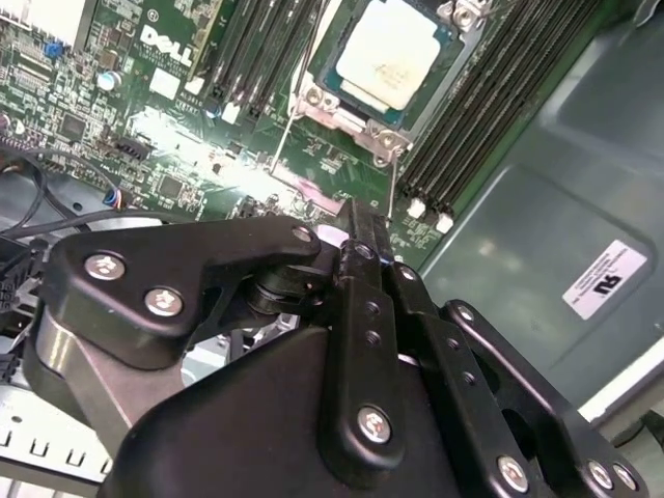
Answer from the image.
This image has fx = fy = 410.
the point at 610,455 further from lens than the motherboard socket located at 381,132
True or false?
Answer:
False.
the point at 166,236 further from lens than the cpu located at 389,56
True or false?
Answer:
False.
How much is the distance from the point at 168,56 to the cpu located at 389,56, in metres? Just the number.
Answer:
0.115
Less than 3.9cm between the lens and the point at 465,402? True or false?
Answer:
False.
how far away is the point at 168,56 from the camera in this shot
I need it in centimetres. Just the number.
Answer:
21.2
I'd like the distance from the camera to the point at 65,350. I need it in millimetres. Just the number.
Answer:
69
